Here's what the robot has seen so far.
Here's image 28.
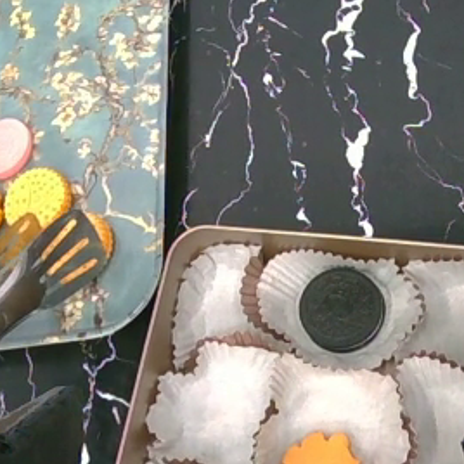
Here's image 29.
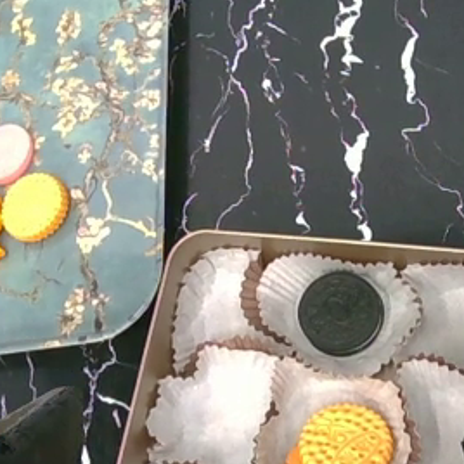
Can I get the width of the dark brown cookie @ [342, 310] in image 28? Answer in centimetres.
4.8
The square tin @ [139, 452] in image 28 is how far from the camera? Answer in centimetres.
35.7
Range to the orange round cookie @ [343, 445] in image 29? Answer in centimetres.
34.4
